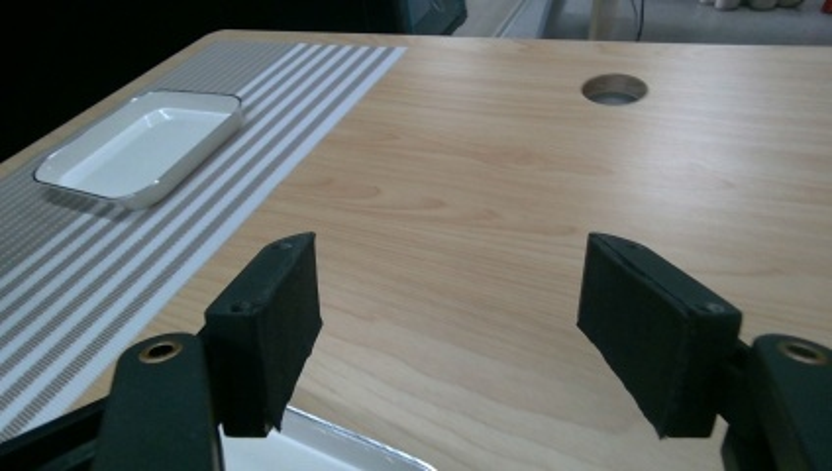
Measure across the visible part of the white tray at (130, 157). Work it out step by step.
Physical span ≈ 15.4 cm
Edge pixels: (81, 193), (224, 94)
Span in the image = sqrt((224 - 81)^2 + (193 - 94)^2) = 174 px
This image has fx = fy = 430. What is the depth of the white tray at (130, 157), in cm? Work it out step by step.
Distance from the camera = focal length * physical span / span in the image = 430 * 15.4 / 174 = 38.1 cm
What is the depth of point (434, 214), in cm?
28.1
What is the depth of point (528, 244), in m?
0.251
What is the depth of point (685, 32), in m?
1.646
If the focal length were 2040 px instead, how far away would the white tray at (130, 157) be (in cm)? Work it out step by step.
Distance from the camera = focal length * physical span / span in the image = 2040 * 15.4 / 174 = 180.6 cm
